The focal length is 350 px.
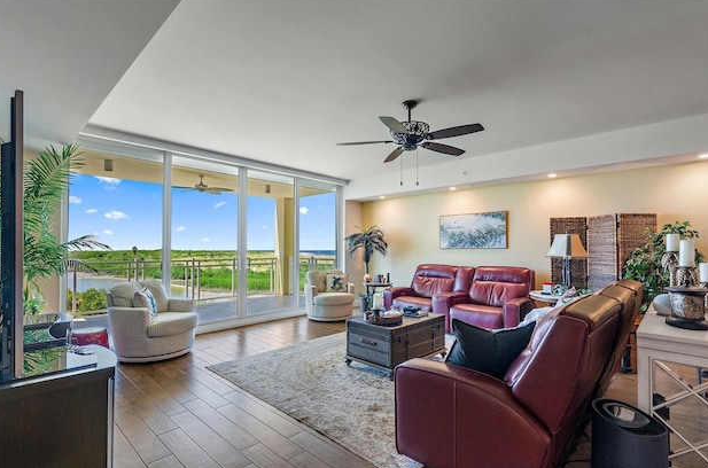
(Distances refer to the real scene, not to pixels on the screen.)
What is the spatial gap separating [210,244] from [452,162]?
4150 millimetres

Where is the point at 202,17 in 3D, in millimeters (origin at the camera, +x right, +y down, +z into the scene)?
(-937, -1337, 2169)

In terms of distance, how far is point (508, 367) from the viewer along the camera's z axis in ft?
6.22

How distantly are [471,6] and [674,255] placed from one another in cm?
288

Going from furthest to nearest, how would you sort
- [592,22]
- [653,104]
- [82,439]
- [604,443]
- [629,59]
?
[653,104] > [629,59] > [592,22] > [604,443] > [82,439]

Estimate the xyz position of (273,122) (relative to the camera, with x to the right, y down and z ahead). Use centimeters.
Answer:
(-91, -127, 397)

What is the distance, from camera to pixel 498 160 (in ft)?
17.1

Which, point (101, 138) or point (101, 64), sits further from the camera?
point (101, 138)

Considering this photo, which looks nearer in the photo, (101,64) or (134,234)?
(101,64)

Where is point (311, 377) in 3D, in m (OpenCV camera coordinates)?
(-0.41, 1.41, 3.39)

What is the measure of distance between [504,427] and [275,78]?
292 centimetres

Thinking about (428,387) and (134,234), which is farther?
(134,234)

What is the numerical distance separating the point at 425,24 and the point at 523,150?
334 cm

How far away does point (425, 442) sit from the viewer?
1.94 metres

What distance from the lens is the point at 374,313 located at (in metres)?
3.78

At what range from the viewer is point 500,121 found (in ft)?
12.8

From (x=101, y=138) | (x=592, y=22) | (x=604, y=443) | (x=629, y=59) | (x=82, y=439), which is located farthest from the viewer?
(x=101, y=138)

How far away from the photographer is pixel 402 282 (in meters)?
7.11

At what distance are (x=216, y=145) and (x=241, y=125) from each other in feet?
3.35

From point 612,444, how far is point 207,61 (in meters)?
3.49

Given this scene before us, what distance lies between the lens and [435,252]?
6.58 meters

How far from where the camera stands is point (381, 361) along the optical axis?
3475 millimetres

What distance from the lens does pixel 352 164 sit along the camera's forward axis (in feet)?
19.6
